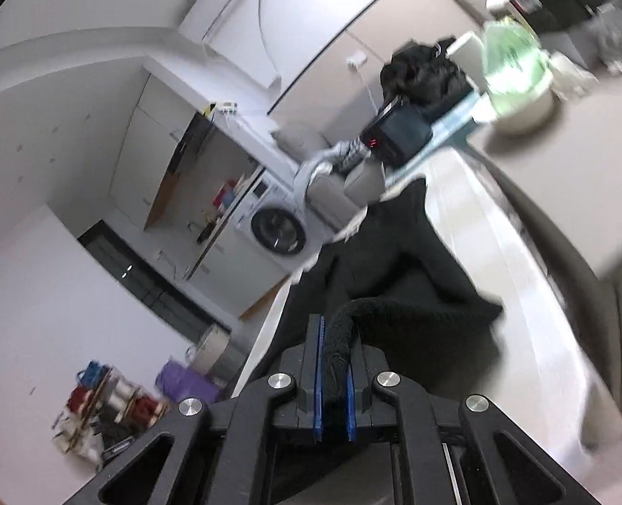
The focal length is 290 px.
**Where in the image do you see any table, and how far from the camera (in feet)? (Use 'N/A' if it's out of view.)**
(495,230), 0.9ft

**If I'm looking through this camera, how far away is the surface at (139,208)?**
10.6ft

**How far does the washing machine at (277,228) lie from the point of view of this shot? (Use 'N/A' if it's out of view.)**
8.2ft

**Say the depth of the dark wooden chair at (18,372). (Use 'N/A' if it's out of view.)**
N/A

